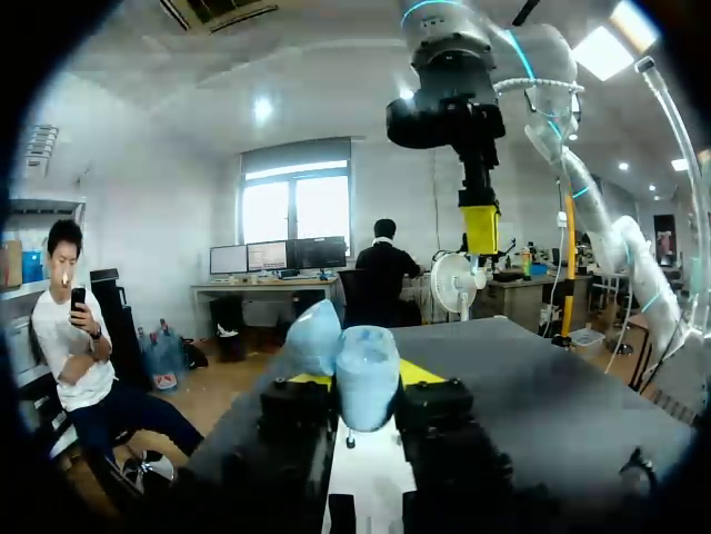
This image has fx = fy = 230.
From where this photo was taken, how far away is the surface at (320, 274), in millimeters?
2469
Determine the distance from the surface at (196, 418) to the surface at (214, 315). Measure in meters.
1.652
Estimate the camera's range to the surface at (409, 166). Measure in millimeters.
2820
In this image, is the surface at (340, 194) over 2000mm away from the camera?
yes
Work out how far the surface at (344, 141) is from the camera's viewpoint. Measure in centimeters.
278.3
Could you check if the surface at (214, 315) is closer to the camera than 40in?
no
